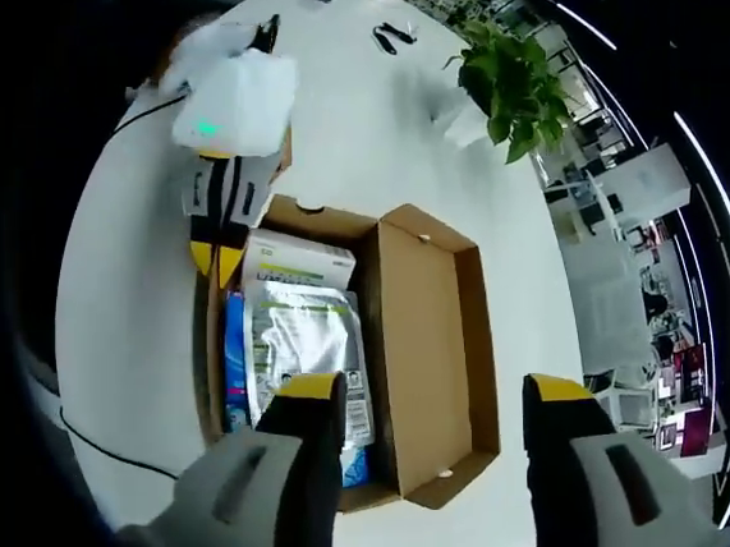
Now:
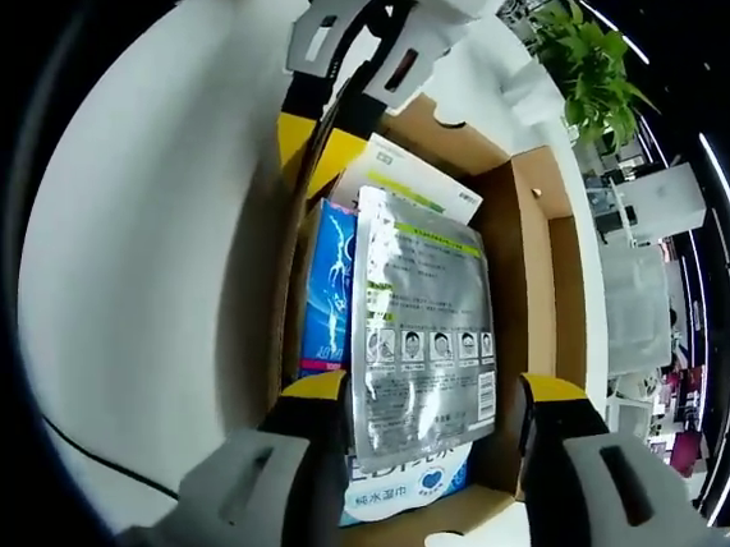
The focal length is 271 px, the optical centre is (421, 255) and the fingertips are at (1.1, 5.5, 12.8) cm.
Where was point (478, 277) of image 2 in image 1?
[345, 329]
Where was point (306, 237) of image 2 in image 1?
[223, 315]
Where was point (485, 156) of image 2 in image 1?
[353, 225]
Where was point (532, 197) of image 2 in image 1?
[419, 243]
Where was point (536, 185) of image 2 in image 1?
[420, 232]
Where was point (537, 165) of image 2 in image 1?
[408, 218]
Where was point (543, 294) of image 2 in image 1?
[430, 326]
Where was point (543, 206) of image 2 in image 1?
[440, 245]
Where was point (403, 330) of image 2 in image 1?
[282, 377]
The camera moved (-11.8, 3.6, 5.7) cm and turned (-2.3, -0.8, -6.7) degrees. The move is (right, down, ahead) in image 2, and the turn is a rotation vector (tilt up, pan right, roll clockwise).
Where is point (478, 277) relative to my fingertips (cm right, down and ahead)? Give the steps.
In image 1: (345, 329)
Lens distortion: small
Corrected for the turn = (345, 329) rotated by (2.3, 0.8, 6.7) degrees = (342, 308)
Disparity in x = 342 - 478 = -136 px
Pixels from centre = 342 - 421 = -79 px
Depth = (focal length * move right - pixels from centre * move ahead) / disparity = (271 * (-11.8) - (-79) * 5.7) / (-136) = (-3197.8 - (-450.3)) / (-136) = -2747.5 / (-136) = 20.2 cm
Right of the camera = (x - centre x) * depth / focal length = (478 - 421) * 20.2 / 271 = 4.2 cm
Down from the camera = (y - centre y) * depth / focal length = (277 - 255) * 20.2 / 271 = 1.6 cm
From the fingertips = (right, down, depth) - fingertips = (4.2, 1.6, 20.2) - (1.1, 5.5, 12.8) = (3.1, -3.9, 7.4) cm
Between the fingers? no
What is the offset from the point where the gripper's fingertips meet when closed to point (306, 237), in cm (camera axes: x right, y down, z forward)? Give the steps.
In image 1: (223, 315)
Lens distortion: too large to triangulate
Depth by eye ~ 13.9 cm
Right of the camera ~ -6.3 cm
Down from the camera ~ -1.0 cm
From the fingertips = (right, down, depth) - fingertips = (-6.3, -1.0, 13.9) - (1.1, 5.5, 12.8) = (-7.4, -6.5, 1.1) cm
Between the fingers? no
